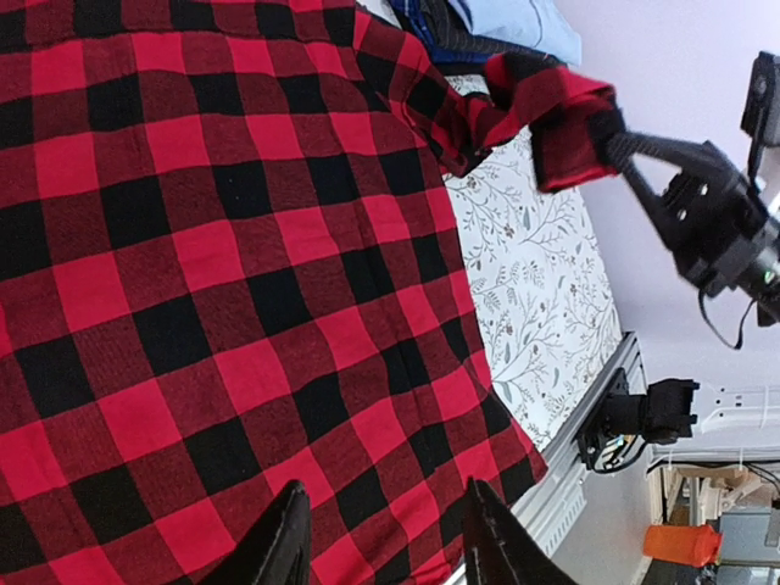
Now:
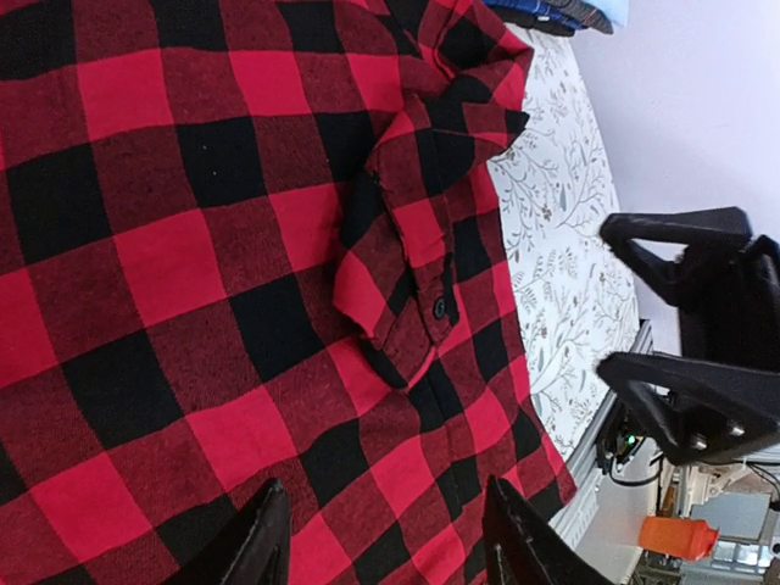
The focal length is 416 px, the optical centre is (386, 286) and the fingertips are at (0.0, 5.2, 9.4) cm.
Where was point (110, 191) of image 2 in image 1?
[170, 206]
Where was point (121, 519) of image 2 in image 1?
[159, 431]
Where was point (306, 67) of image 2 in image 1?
[299, 124]
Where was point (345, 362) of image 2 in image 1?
[329, 330]
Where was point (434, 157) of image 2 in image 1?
[397, 189]
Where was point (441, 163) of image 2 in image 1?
[403, 194]
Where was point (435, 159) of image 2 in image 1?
[398, 190]
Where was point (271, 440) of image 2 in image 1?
[272, 379]
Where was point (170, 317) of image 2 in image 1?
[207, 286]
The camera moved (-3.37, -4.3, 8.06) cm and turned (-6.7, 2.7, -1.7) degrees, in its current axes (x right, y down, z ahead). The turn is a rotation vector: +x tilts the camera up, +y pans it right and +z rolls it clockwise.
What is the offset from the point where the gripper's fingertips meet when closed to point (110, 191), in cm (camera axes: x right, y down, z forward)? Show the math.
Match in image 1: (170, 206)
Lens distortion: significant, but it mostly cancels in the depth
Without the rotation = (170, 206) rotated by (6.7, -2.7, 1.7) degrees = (140, 144)
Parallax in y = 144 - 191 = -47 px
Pixels from centre = 144 - 286 = -142 px
Depth = (focal length · move down - pixels from centre · move ahead) / parallax = (416 · (-4.3) - (-142) · 8.06) / (-47) = (-1788.8 - (-1144.52)) / (-47) = -644.28 / (-47) = 13.7 cm
Right of the camera ≈ -10.9 cm
Down from the camera ≈ -3.8 cm
From the fingertips = (right, down, depth) - fingertips = (-10.9, -3.8, 13.7) - (0.0, 5.2, 9.4) = (-10.9, -9.0, 4.3) cm
Would closing now pinch that exact spot? no
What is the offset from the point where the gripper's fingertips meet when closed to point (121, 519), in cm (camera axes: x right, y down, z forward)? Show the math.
Match in image 1: (159, 431)
Lens distortion: too large to triangulate
Depth ≈ 13.1 cm
Right of the camera ≈ -11.1 cm
Down from the camera ≈ 9.8 cm
From the fingertips = (right, down, depth) - fingertips = (-11.1, 9.8, 13.1) - (0.0, 5.2, 9.4) = (-11.1, 4.6, 3.7) cm
Would closing now pinch that exact spot? no
